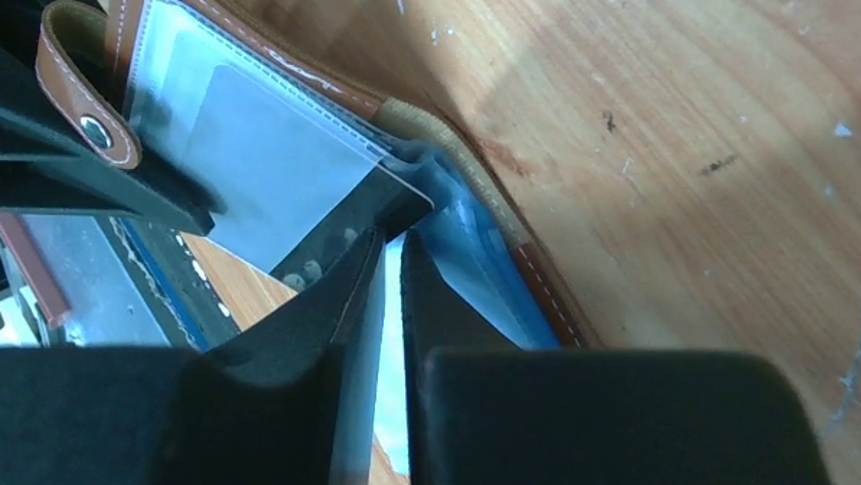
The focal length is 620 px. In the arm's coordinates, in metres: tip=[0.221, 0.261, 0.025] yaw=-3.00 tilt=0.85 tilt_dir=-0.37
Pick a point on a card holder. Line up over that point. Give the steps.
Card holder: pixel (499, 259)
Spot straight below the gripper: (390, 239)
Gap right in the image ≈ 0.029 m
Gap up in the image ≈ 0.007 m, after correcting for the viewing angle (in raw pixels, the point is below the landing spot)
Image right, in the arm's axes = (cos(yaw), sin(yaw)) = (cos(-3.00), sin(-3.00)) = (-0.990, -0.141)
Image up, in the arm's axes = (-sin(yaw), cos(yaw)) = (0.141, -0.990)
Move = gap right × image right + gap up × image up = 0.029 × (-0.990, -0.141) + 0.007 × (0.141, -0.990) = (-0.028, -0.011) m
Target = tip + move = (0.221, 0.261) + (-0.028, -0.011) = (0.193, 0.250) m
Length of the move = √((-0.028)² + (-0.011)²) = 0.030 m
Already lined up (within 0.02 m)? 0.030 ≥ 0.02, so no
